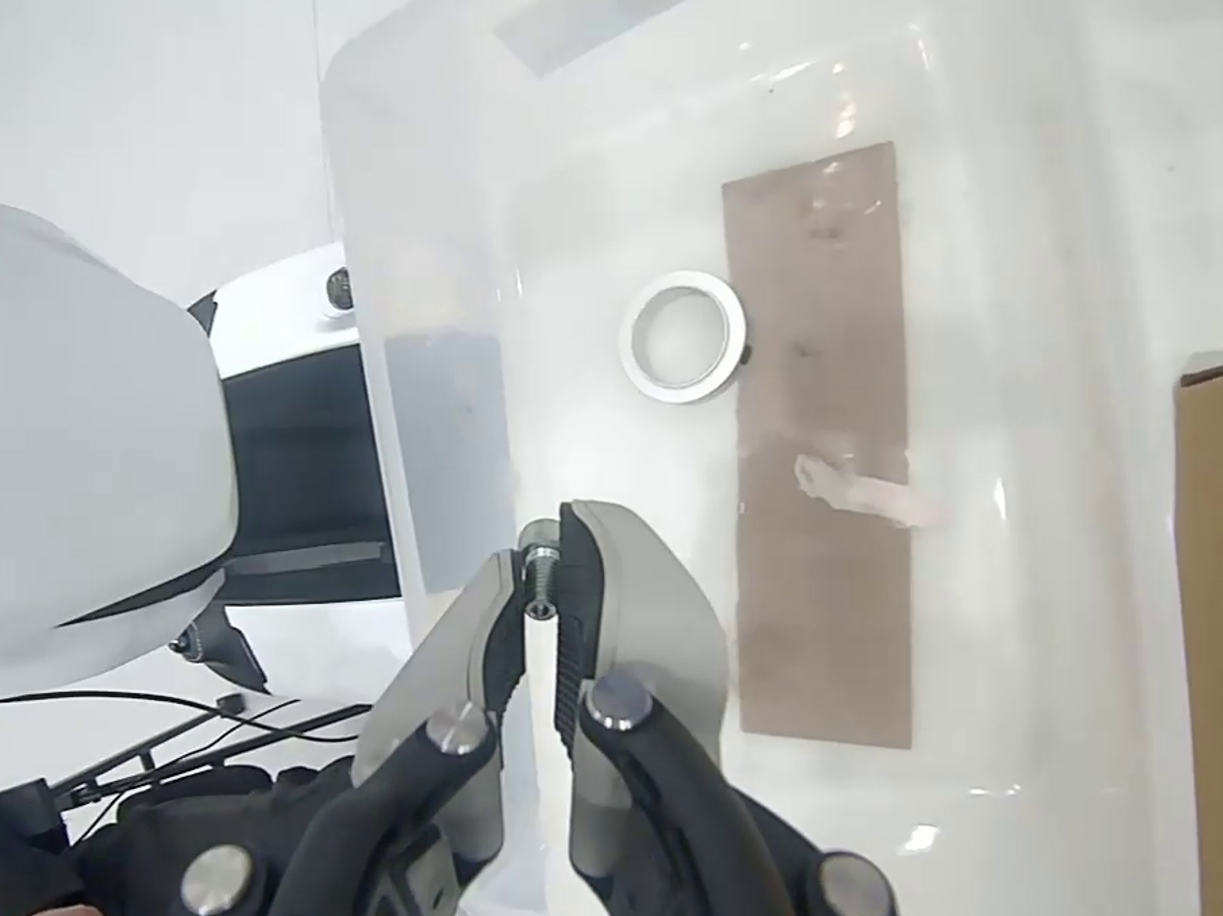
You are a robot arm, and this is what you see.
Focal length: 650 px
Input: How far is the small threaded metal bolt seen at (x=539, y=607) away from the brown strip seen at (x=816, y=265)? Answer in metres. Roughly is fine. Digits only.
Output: 0.19
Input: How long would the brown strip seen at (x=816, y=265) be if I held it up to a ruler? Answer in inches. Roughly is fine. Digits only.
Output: 8
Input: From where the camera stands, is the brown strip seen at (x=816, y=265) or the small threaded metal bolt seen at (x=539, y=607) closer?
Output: small threaded metal bolt
